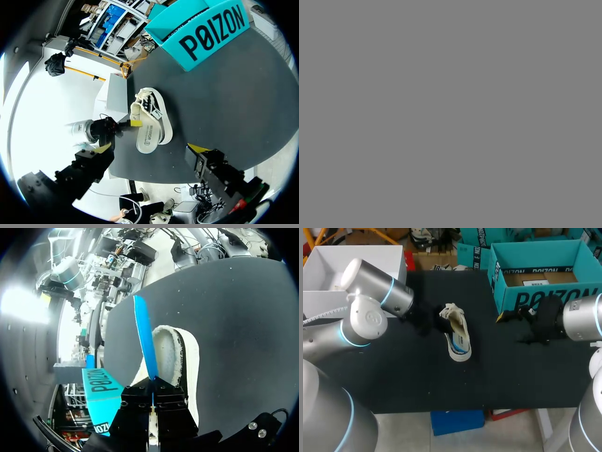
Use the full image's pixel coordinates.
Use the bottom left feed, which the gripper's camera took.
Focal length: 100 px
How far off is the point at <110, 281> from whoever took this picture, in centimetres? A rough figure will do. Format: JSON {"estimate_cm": 302}
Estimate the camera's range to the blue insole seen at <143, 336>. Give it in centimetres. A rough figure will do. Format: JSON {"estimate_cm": 11}
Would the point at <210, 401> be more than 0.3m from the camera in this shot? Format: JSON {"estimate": false}
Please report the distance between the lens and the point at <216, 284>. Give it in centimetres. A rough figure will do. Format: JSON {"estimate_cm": 12}
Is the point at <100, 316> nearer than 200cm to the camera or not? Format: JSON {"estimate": true}
